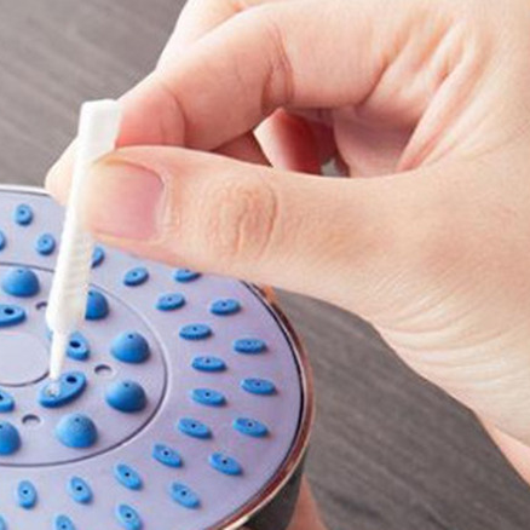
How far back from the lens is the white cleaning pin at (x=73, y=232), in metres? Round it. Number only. 0.40
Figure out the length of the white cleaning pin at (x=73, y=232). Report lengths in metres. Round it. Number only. 0.05
